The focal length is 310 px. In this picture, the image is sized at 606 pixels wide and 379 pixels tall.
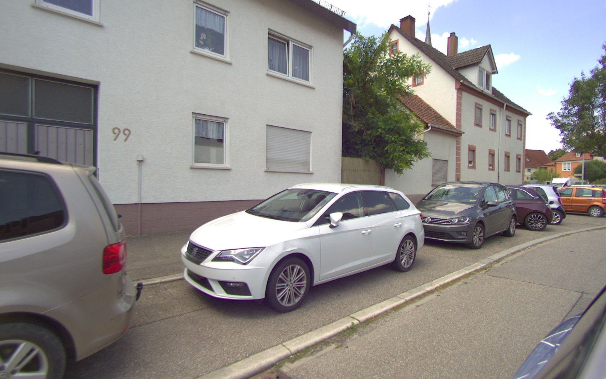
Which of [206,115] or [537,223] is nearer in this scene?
[206,115]

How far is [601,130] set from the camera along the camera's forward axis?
19.2 meters

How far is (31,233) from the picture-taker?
6.31ft

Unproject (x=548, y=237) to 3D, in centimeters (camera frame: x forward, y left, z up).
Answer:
(885, -704, -142)

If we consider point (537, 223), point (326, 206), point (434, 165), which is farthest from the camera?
point (434, 165)

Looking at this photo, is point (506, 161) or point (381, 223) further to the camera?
point (506, 161)

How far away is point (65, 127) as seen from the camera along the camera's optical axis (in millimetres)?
6742

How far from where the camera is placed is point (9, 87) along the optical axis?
619 centimetres

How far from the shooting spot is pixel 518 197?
10793 mm

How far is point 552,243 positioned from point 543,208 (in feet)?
9.29

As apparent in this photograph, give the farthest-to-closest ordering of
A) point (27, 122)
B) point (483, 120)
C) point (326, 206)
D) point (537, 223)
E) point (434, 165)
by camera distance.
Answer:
point (483, 120), point (434, 165), point (537, 223), point (27, 122), point (326, 206)

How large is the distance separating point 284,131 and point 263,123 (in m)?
0.86

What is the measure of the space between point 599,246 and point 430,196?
157 inches

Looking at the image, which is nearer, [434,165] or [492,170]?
[434,165]

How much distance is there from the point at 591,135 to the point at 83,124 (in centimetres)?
2527

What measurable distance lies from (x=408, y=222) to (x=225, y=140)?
5.68m

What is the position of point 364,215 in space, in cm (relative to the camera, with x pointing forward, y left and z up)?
(469, -98, -43)

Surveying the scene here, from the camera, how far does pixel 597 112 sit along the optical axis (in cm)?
1951

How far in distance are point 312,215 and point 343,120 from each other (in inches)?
359

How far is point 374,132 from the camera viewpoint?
13.1m

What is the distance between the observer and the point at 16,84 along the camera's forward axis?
6.25m

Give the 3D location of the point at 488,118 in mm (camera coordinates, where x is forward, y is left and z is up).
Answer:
(21128, -12784, 4348)

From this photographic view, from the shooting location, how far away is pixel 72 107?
22.3ft
